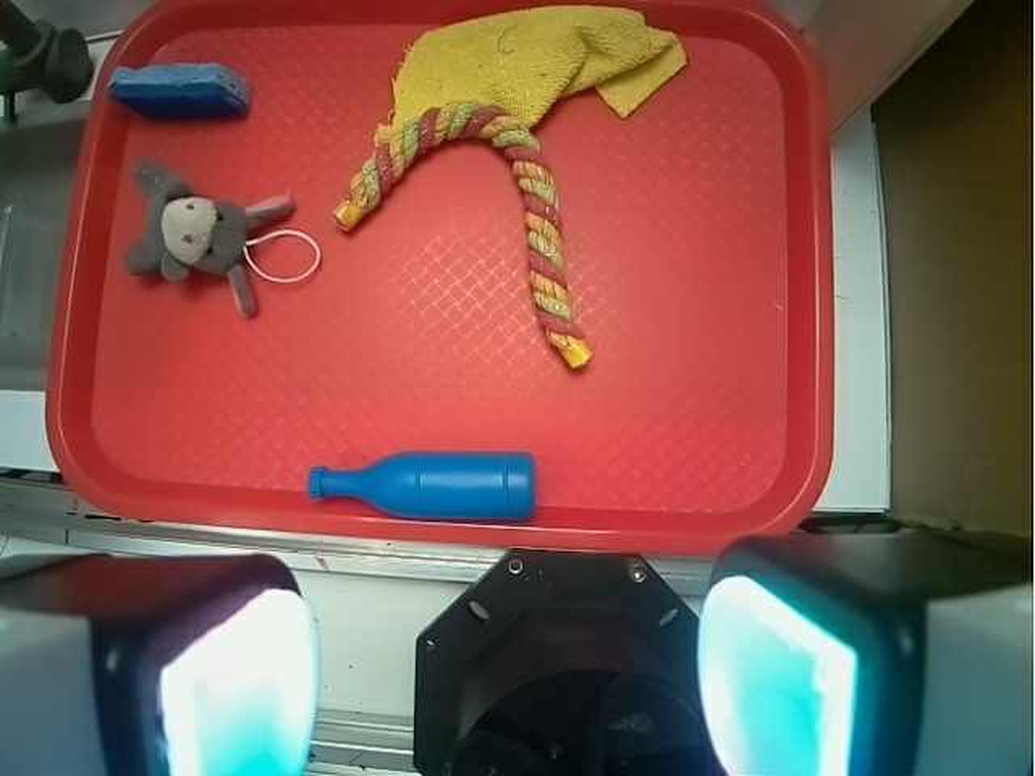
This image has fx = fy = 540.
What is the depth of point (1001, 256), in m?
0.203
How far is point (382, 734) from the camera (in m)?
0.273
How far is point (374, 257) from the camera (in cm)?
28.8
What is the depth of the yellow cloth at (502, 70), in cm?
30.1
